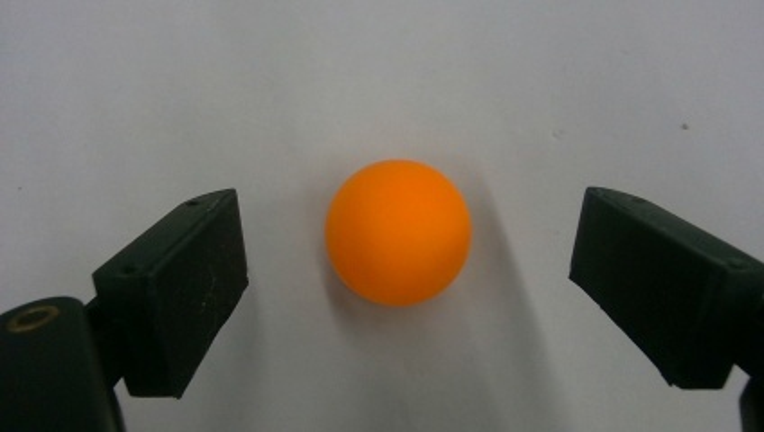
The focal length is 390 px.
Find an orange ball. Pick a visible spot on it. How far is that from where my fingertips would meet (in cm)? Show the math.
Where the fingertips would meet: at (412, 245), depth ~ 11.2 cm
Orange ball: at (399, 231), depth ~ 9.3 cm
Ahead = object depth - fingertip depth = 9.3 - 11.2 = -1.9 cm
Right of the fingertips ~ -0.5 cm
Down from the fingertips ~ -0.5 cm
Total distance = sqrt(ahead**2 + right**2 + down**2) = sqrt((-1.9)**2 + (-0.5)**2 + (-0.5)**2) = 2.0 cm
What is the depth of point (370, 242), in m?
0.095
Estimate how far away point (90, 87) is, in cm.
13.3
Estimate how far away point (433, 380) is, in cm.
12.1
